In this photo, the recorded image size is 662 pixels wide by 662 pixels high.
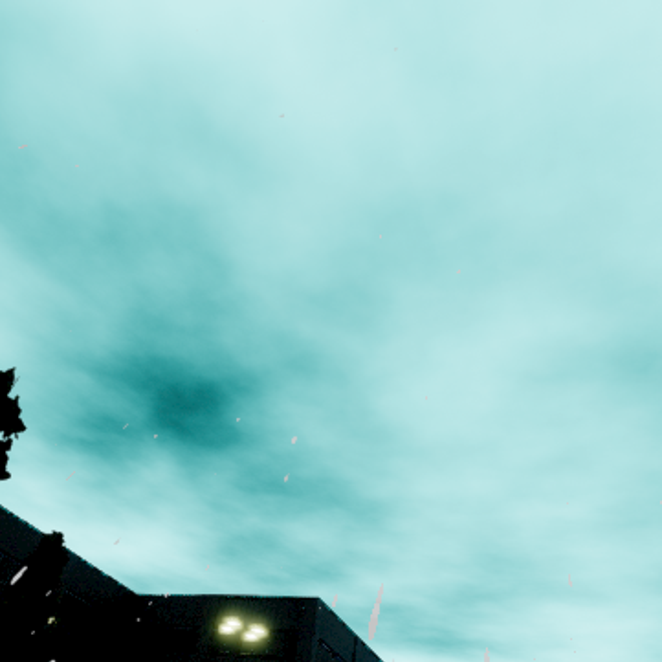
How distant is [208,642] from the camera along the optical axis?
123ft

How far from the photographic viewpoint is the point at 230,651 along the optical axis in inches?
1449

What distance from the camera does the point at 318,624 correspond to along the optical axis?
36.5 metres

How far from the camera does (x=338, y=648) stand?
128 feet

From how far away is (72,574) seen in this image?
37710 millimetres

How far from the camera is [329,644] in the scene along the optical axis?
37910 millimetres
